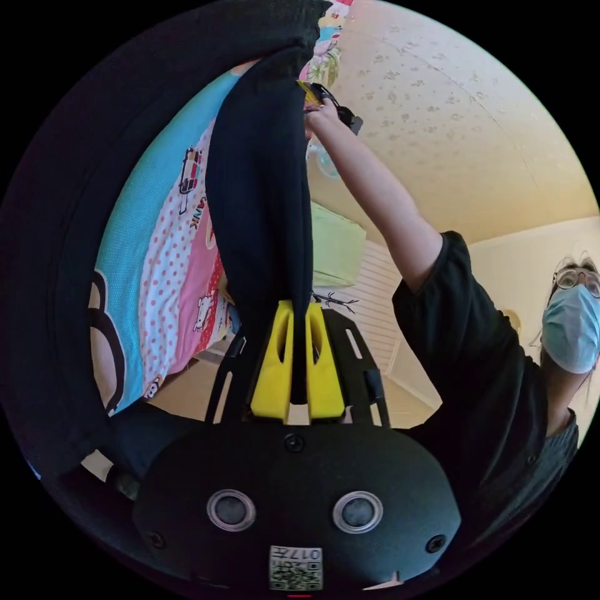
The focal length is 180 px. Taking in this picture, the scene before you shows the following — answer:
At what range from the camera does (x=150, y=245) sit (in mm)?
133
